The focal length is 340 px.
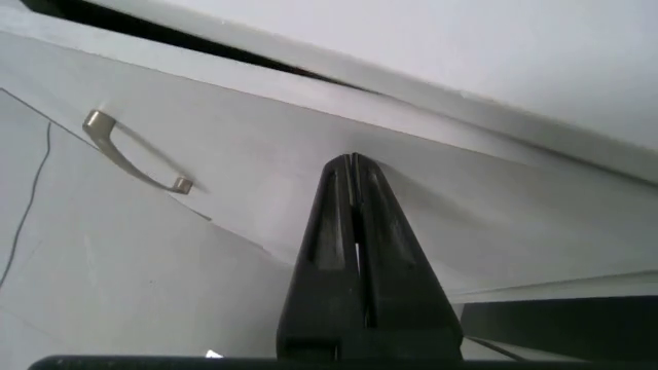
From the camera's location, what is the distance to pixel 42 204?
1.047 meters

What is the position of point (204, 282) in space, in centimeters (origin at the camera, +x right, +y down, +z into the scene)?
(-33.1, 27.5, 92.2)

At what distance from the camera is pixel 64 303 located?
0.951 meters

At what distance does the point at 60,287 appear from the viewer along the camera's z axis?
0.966 metres

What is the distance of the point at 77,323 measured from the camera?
3.056ft

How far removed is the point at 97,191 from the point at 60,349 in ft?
1.462

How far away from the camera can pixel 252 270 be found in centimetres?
91.4

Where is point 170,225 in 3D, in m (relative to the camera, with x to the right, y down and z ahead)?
(-0.451, 0.127, 0.980)

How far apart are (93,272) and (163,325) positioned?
27.2cm

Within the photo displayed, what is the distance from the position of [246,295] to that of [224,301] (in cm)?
6.1

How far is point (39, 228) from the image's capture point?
40.27 inches

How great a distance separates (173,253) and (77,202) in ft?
1.211

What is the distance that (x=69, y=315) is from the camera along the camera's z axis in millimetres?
941

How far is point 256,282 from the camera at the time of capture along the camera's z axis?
907 millimetres

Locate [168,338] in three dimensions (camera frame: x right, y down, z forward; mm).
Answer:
(-418, 419, 892)

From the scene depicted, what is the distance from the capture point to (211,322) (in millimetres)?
892

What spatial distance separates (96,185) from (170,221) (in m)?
0.288

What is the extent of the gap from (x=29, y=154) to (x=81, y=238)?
385 millimetres
